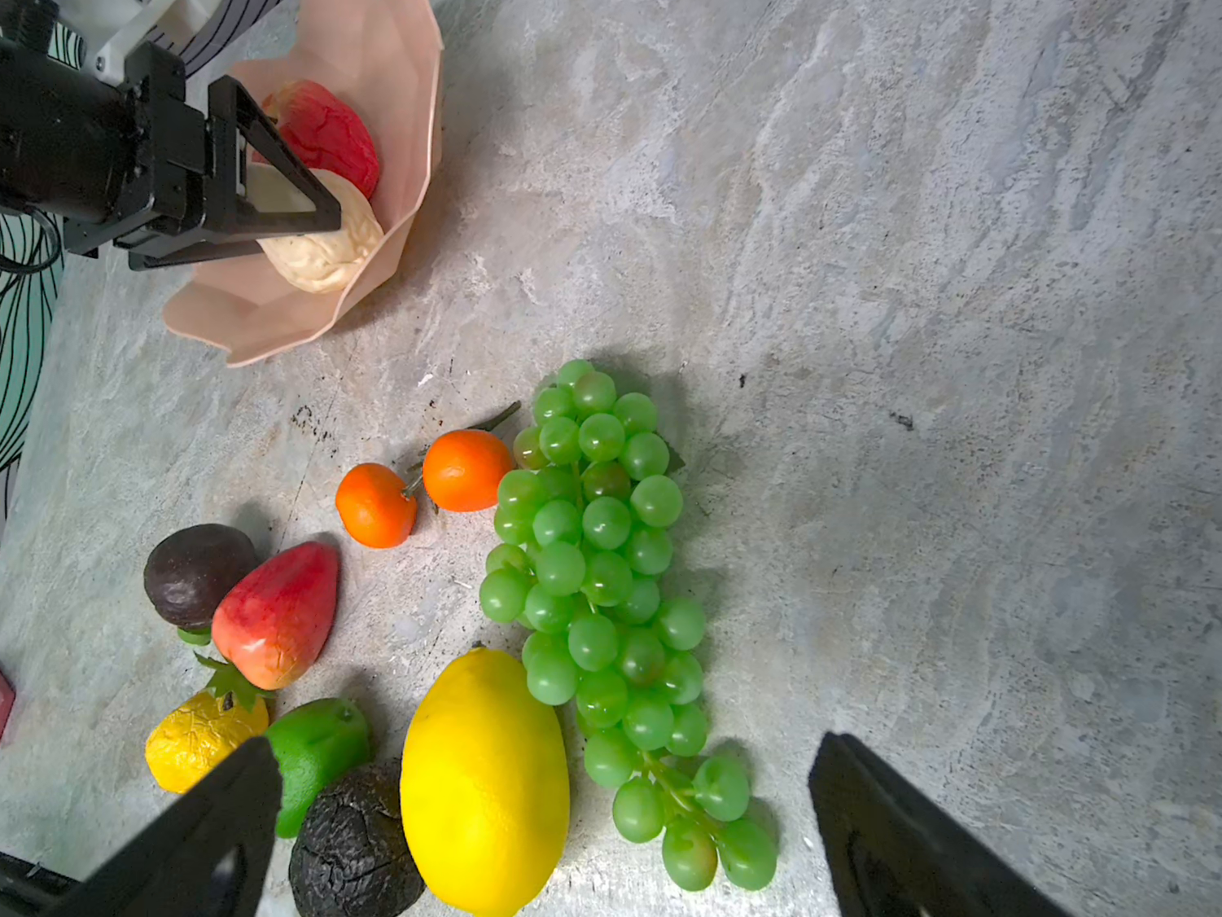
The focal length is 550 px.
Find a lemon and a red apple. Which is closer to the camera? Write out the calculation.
Lemon: at (486, 787), depth ≈ 19.0 cm
Red apple: at (274, 611), depth ≈ 28.5 cm
Comparison: 19.0 < 28.5
Answer: lemon
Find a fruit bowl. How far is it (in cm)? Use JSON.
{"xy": [367, 47], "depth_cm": 36.4}
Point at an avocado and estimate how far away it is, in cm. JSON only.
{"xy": [199, 563], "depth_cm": 31.4}
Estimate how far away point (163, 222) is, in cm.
24.1
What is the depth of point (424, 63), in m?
0.322
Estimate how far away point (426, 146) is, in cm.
28.2
